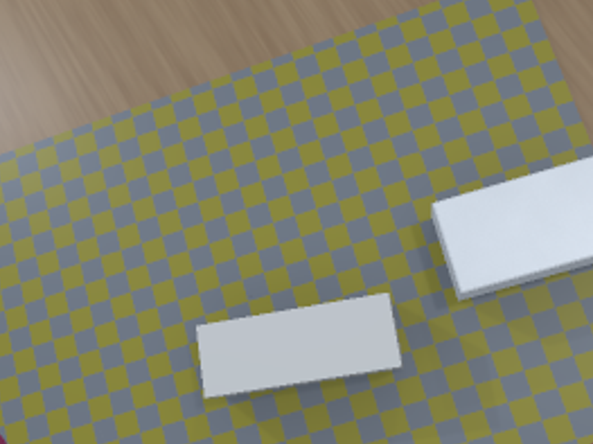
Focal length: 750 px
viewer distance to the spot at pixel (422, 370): 35.2 cm.
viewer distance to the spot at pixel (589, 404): 33.6 cm.
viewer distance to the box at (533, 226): 32.8 cm.
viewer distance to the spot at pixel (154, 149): 40.0 cm.
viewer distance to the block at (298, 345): 33.1 cm.
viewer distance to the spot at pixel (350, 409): 35.3 cm.
